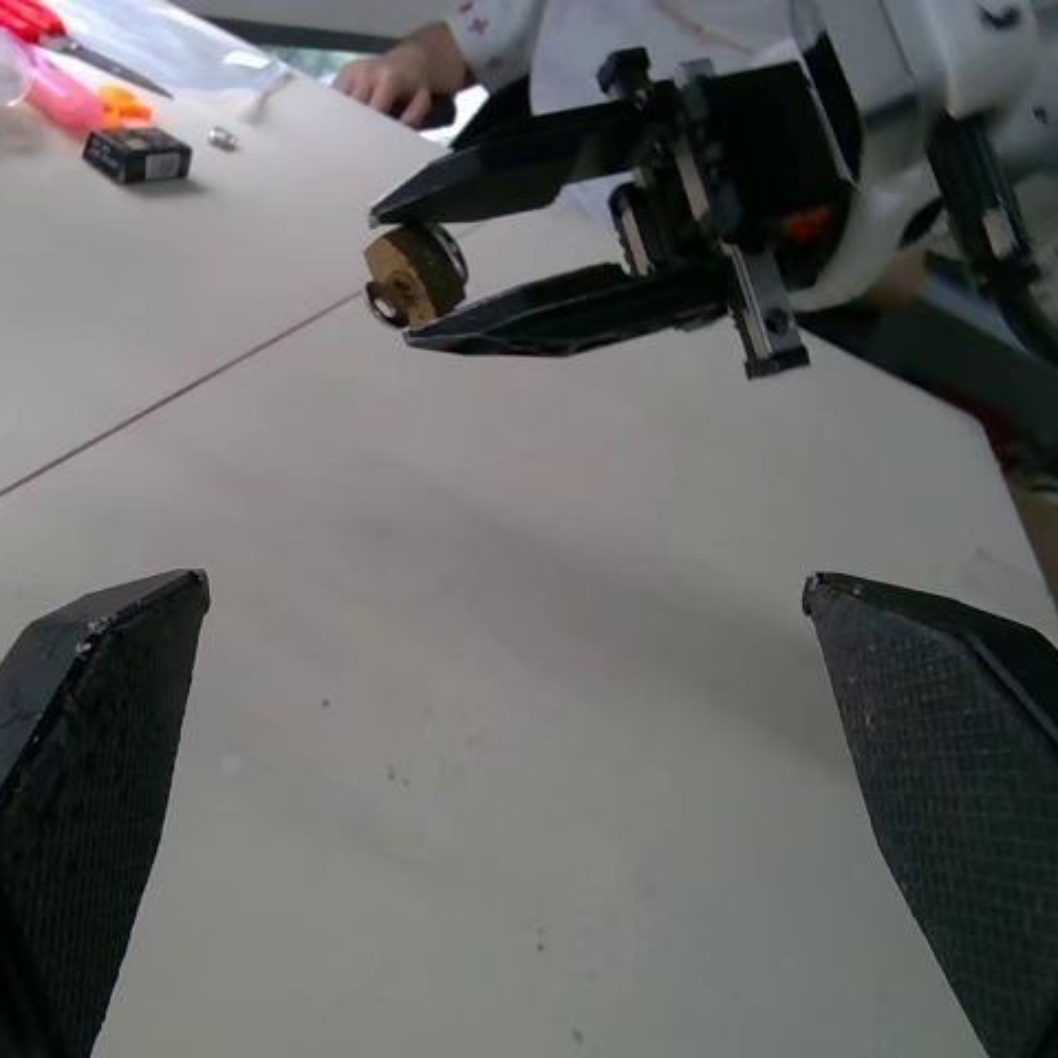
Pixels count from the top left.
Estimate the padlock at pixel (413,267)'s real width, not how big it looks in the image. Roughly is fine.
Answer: About 26 millimetres
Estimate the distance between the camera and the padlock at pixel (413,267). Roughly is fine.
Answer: About 216 millimetres
